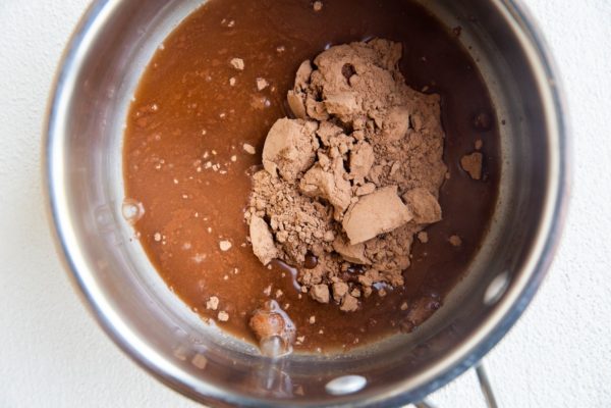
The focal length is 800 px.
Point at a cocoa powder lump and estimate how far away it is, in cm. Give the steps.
Pixel: (348, 173)
Edge pixels: (322, 302), (377, 39)
Size in pixels = sqrt((377 - 322)^2 + (302 - 39)^2) = 269 px
Real size: about 8.2 cm
Depth = focal length * real size / size in pixels = 800 * 8.2 / 269 = 24.4 cm
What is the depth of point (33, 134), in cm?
25.3
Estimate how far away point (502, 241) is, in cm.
24.6
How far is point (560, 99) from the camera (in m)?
0.22
